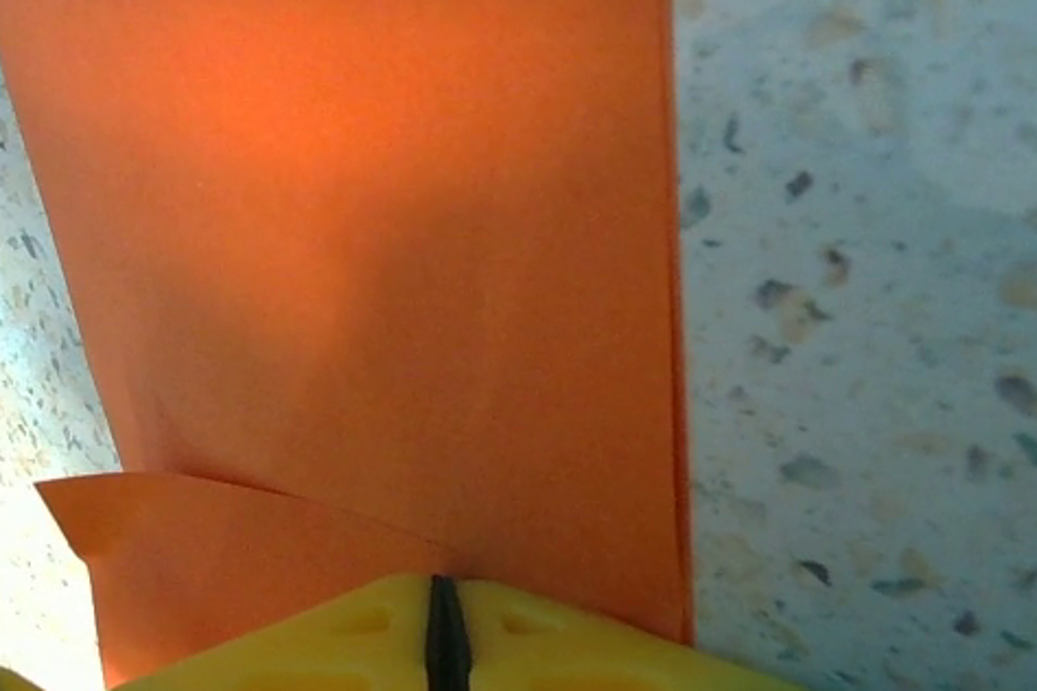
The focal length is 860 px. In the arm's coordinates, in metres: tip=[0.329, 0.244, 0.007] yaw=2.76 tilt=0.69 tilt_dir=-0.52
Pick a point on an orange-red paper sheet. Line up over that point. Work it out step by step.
Orange-red paper sheet: at (331, 22)
Where the gripper would land: (458, 611)
Offset right in the picture: about -0.013 m
Offset up in the picture: about 0.062 m
Picture right, in the arm's axes = (cos(yaw), sin(yaw)) = (cos(2.76), sin(2.76)) = (-0.928, 0.372)
Picture up, in the arm's axes = (-sin(yaw), cos(yaw)) = (-0.372, -0.928)
Move = offset right * picture right + offset up * picture up = -0.013 * (-0.928, 0.372) + 0.062 * (-0.372, -0.928) = (-0.011, -0.062) m
New position = tip + move = (0.329, 0.244) + (-0.011, -0.062) = (0.318, 0.182) m
Distance to move = sqrt((-0.011)^2 + (-0.062)^2) = 0.063 m
Lined up already (within 0.02 m)? 0.063 >= 0.02, so no
